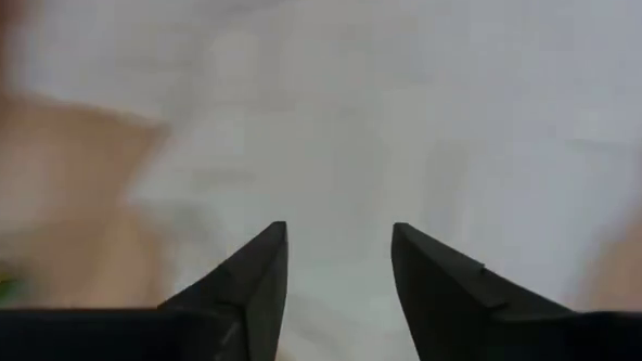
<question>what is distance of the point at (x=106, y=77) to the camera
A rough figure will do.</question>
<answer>I'd say 25 cm.</answer>
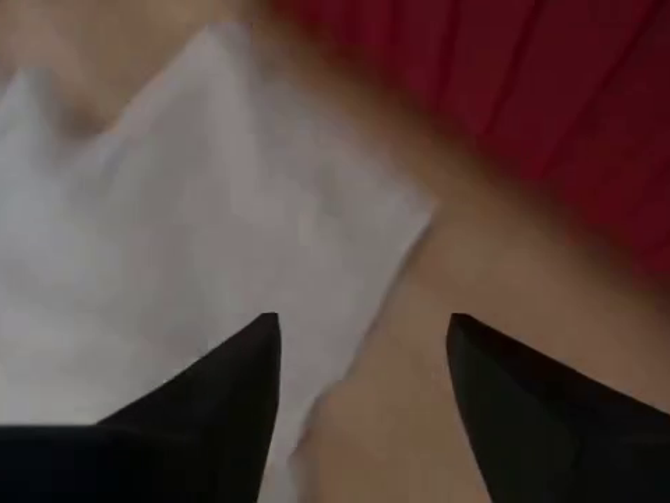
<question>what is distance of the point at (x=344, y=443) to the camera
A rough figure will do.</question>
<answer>I'd say 23 cm.</answer>
